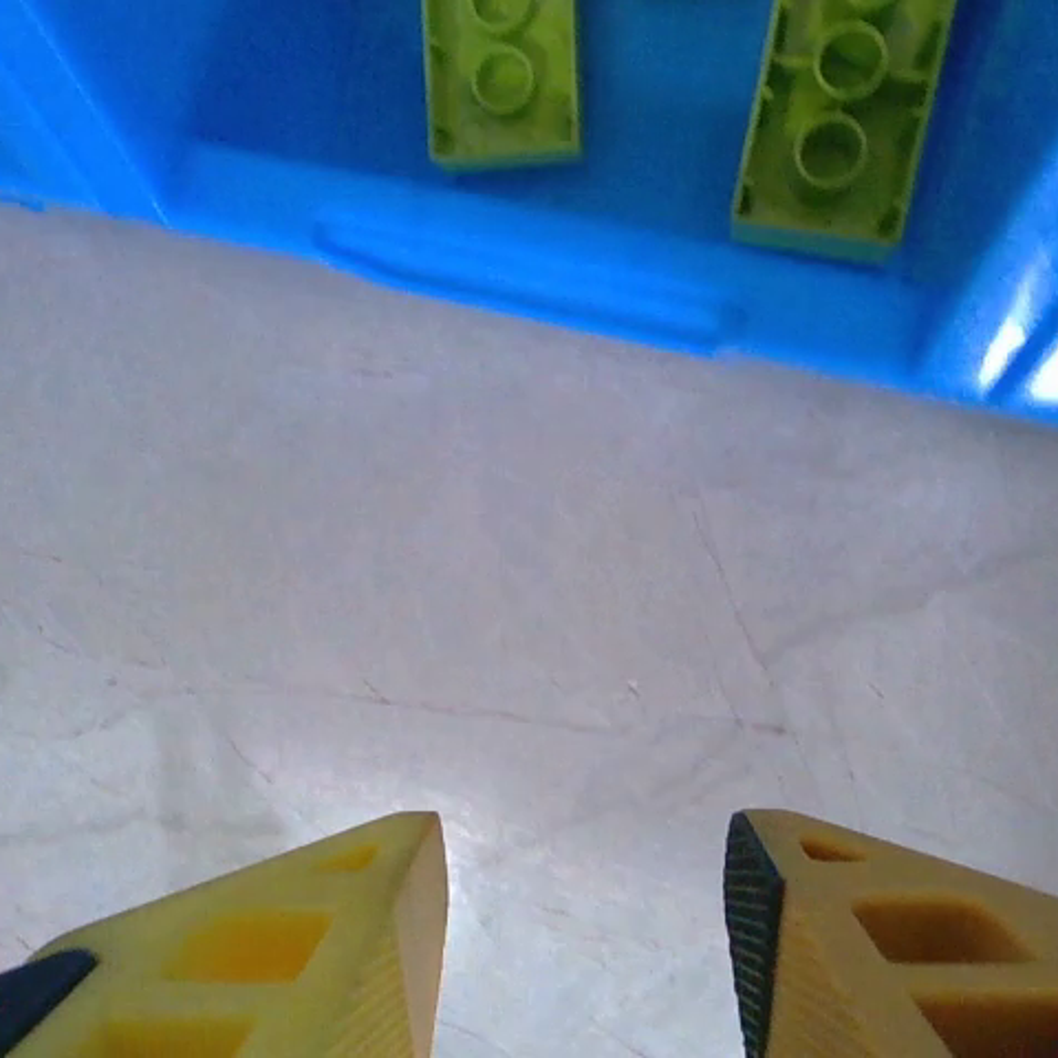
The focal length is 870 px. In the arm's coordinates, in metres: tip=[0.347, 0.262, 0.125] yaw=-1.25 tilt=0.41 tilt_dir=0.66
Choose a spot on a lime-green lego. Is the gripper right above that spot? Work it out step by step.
Lime-green lego: at (851, 67)
Going straight down, the gripper lands at: (654, 646)
Offset right in the picture ≈ 0.039 m
Offset up in the picture ≈ 0.115 m
Picture right, in the arm's axes = (cos(yaw), sin(yaw)) = (cos(-1.25), sin(-1.25)) = (0.315, -0.949)
Picture up, in the arm's axes = (-sin(yaw), cos(yaw)) = (0.949, 0.315)
Move = offset right × picture right + offset up × picture up = 0.039 × (0.315, -0.949) + 0.115 × (0.949, 0.315) = (0.121, -0.001) m
New position = tip + move = (0.347, 0.262) + (0.121, -0.001) = (0.468, 0.261) m
Distance to move = √(0.121² + (-0.001)²) = 0.121 m
Lined up (within 0.02 m)? 0.121 ≥ 0.02, so no
